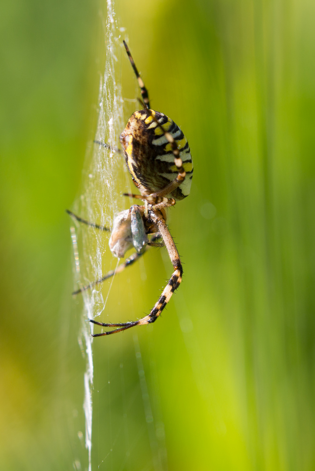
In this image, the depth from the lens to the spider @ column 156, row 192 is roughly 51 mm.
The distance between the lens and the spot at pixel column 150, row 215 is 55 mm.
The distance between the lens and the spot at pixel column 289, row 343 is 37 mm.
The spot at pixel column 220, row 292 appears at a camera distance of 44 mm.
